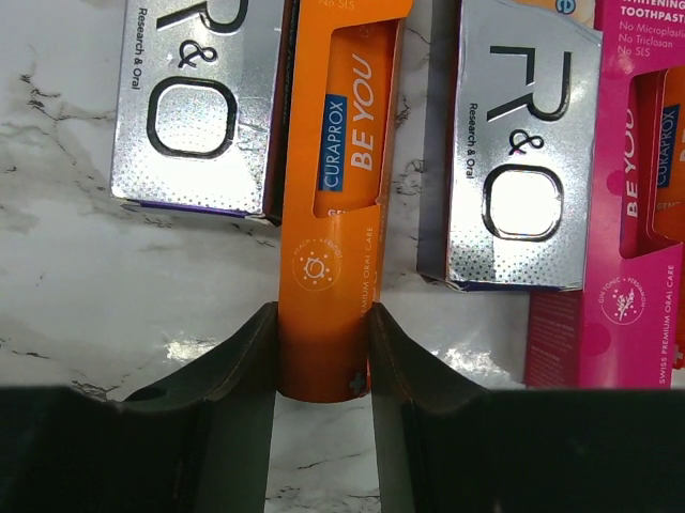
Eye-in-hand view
[request] Using depth, how far is the point at x=21, y=113 from the point at x=135, y=322? (Unit: centimetres) Answer in JSON.
[reply] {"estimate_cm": 9.0}
[request] Distance of the point at x=321, y=153 from the lens? (Unit: centimetres) Answer in JSON.
[reply] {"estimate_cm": 12.7}
[request] How far from the camera would you say the point at x=163, y=121 is? (Unit: centimetres) Answer in JSON.
[reply] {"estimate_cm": 12.2}
[request] The point at x=60, y=369 from the point at x=163, y=121, distance? (Unit: centimetres) Answer in JSON.
[reply] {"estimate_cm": 11.0}
[request] How far from the camera would you say the point at x=21, y=113 is? (Unit: centimetres) Answer in JSON.
[reply] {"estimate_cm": 15.8}
